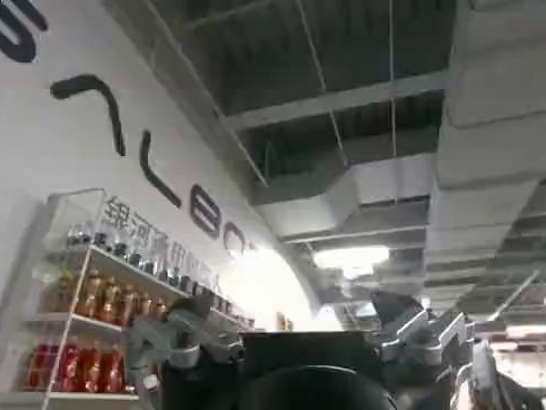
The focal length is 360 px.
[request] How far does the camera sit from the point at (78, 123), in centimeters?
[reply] It's roughly 127.7cm from the lens.
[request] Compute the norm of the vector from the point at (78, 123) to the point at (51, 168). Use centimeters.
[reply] Roughly 22.2cm.
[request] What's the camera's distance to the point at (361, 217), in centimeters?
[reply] 320.7cm from the camera.
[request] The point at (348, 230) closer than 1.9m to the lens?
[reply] no
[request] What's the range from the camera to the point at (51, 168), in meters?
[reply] About 1.140m from the camera.
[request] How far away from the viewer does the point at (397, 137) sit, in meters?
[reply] The camera is 2.587m from the point at (397, 137).
